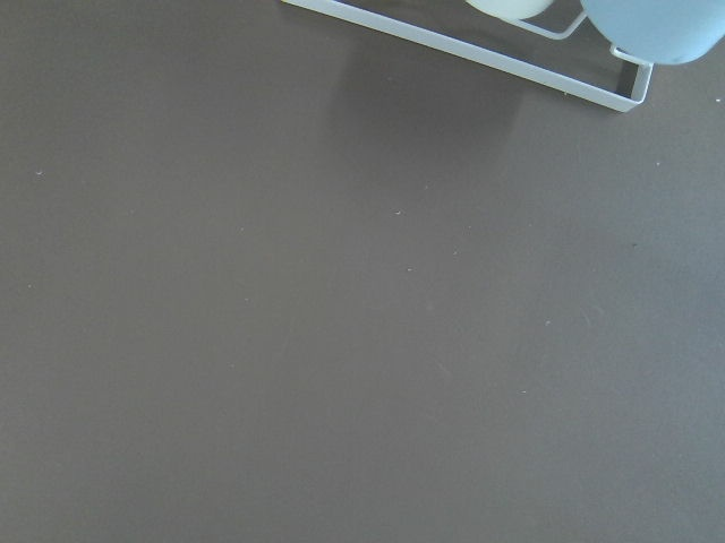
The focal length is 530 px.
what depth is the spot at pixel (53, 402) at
The camera is 28.0cm from the spot at pixel (53, 402).
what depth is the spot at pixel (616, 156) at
The camera is 31.8cm from the spot at pixel (616, 156).
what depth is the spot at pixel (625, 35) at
The camera is 21.9cm from the spot at pixel (625, 35).
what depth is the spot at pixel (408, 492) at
The camera is 29.7cm from the spot at pixel (408, 492).
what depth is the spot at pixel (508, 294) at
The camera is 30.8cm from the spot at pixel (508, 294).
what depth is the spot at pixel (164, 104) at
The camera is 29.3cm from the spot at pixel (164, 104).
